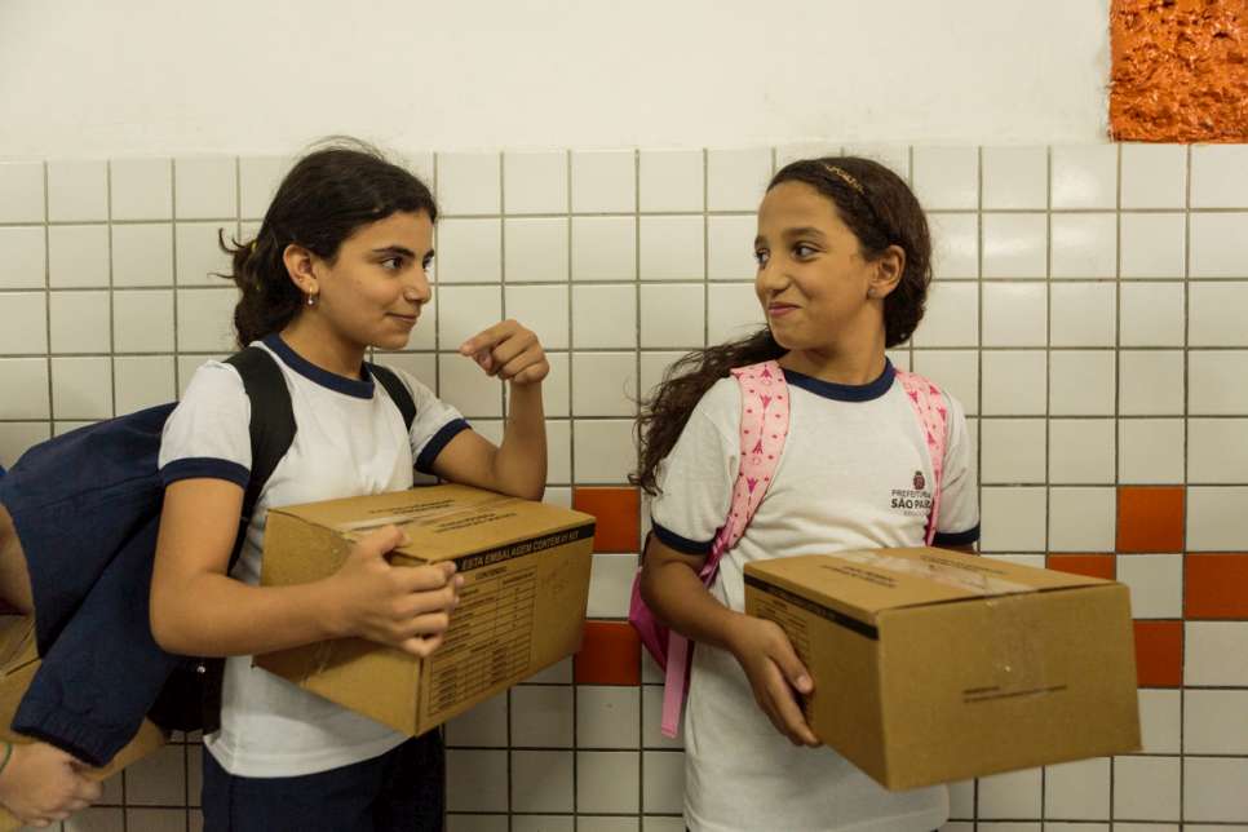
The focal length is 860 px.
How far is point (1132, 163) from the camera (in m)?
1.328
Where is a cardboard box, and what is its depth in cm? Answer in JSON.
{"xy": [955, 662], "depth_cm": 73.2}
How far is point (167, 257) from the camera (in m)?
1.393
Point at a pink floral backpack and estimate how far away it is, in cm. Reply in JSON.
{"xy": [752, 492], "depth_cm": 97.7}
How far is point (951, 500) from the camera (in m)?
1.060
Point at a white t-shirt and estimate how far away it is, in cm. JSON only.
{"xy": [306, 474], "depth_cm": 95.9}
